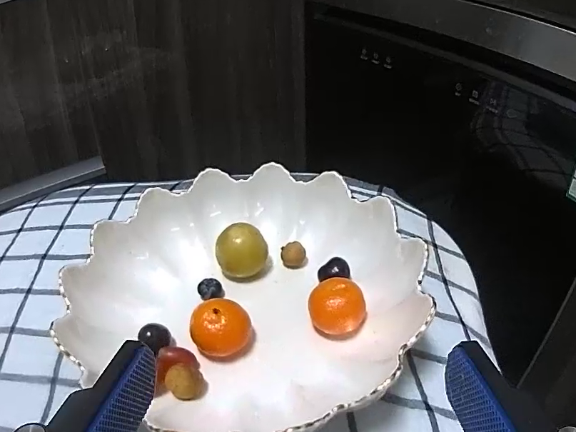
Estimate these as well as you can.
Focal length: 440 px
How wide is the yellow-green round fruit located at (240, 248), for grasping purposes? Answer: My estimate is 4.7 cm.
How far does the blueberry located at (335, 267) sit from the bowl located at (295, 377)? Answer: Looks like 10.5 cm.
